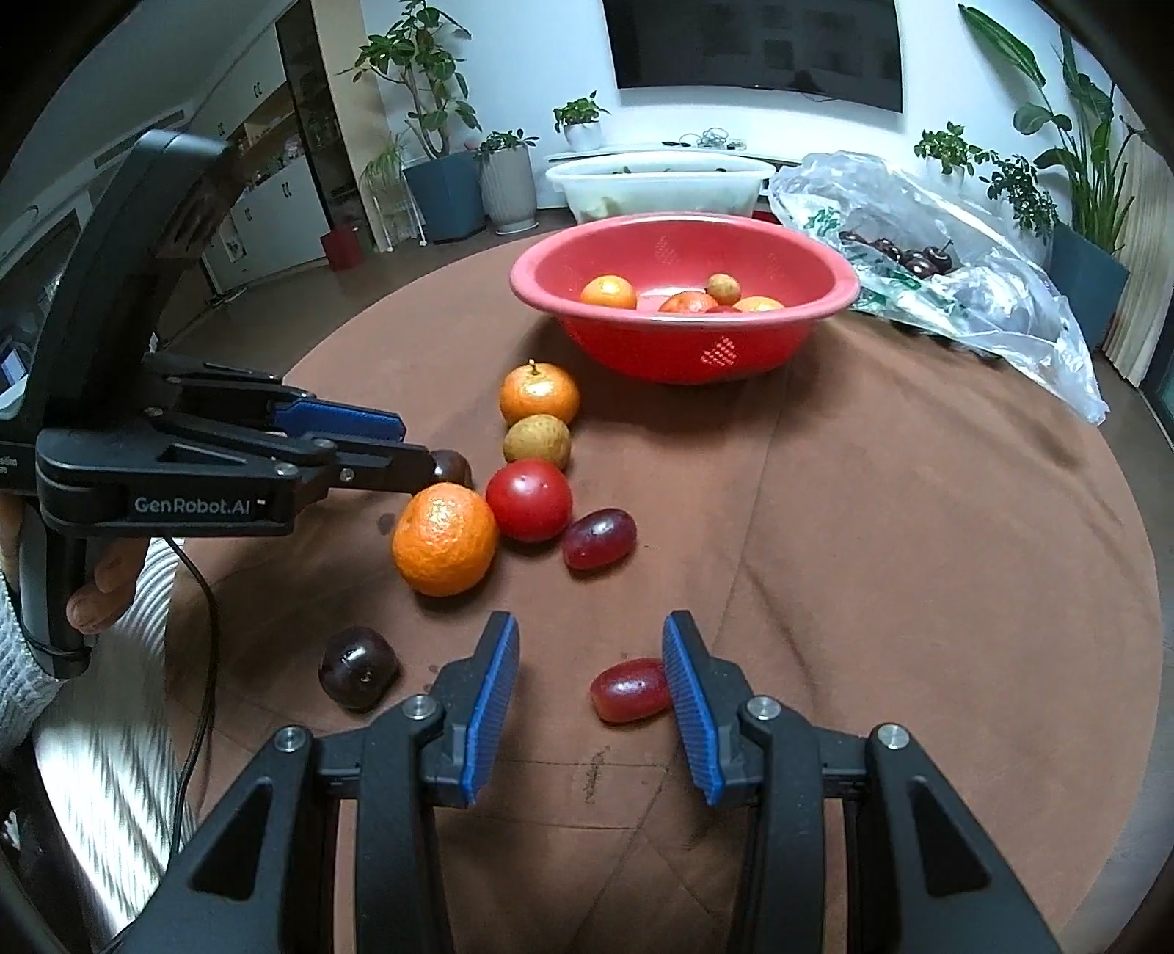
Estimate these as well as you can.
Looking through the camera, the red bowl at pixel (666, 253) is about twenty-eight centimetres away.
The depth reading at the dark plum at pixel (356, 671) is twelve centimetres.
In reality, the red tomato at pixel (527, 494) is three centimetres wide.
